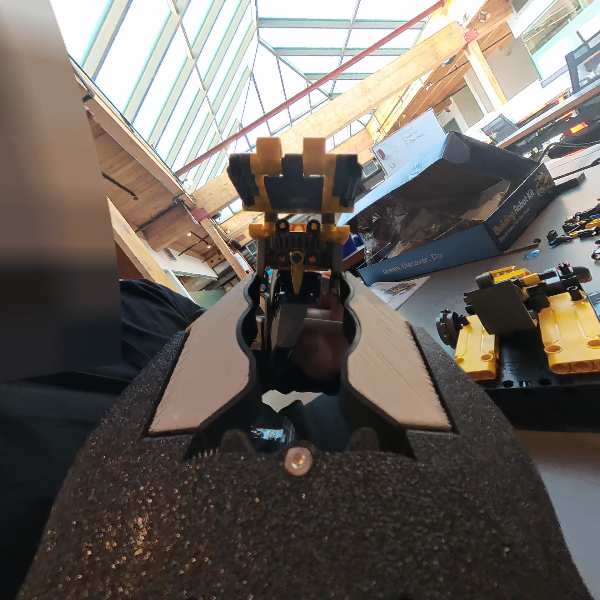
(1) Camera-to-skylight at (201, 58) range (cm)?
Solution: 485.8 cm.
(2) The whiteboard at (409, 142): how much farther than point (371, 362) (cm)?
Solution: 289.1 cm.
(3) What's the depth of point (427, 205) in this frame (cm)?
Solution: 54.2 cm.
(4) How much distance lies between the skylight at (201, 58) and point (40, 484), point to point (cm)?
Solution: 690.9 cm.
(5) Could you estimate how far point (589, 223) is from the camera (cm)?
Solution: 29.6 cm.
